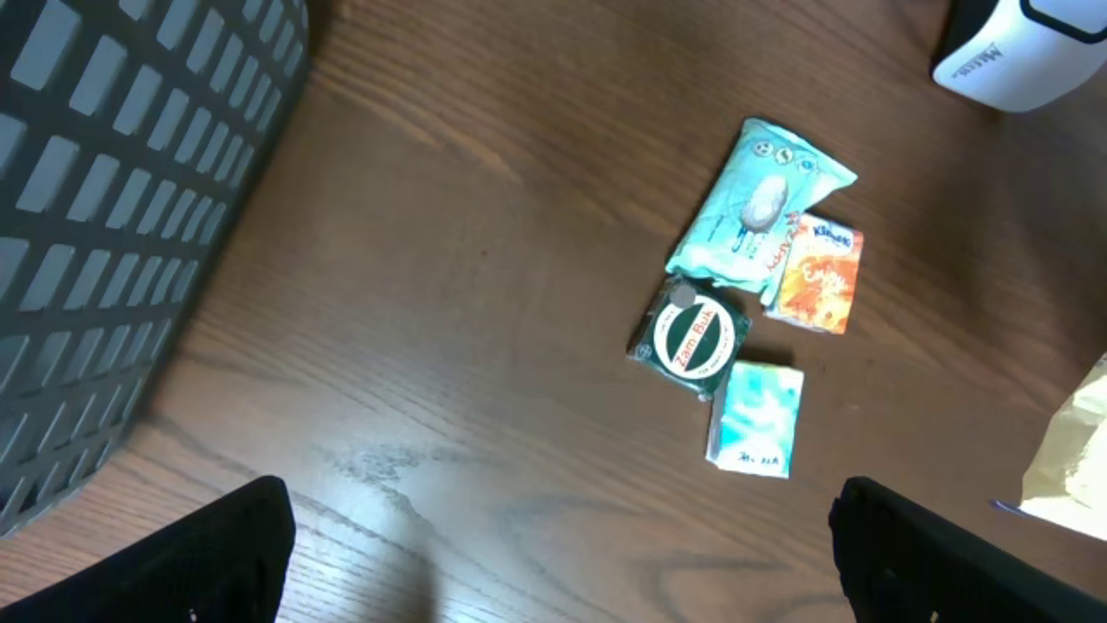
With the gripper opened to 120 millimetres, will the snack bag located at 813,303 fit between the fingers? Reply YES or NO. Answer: YES
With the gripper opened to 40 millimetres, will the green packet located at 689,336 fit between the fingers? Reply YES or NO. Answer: NO
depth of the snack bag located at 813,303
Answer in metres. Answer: 0.381 metres
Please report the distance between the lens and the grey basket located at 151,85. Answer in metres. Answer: 0.213 metres
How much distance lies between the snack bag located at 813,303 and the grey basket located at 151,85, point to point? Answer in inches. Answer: 14.9 inches
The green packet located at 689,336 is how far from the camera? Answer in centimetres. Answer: 37.8 centimetres
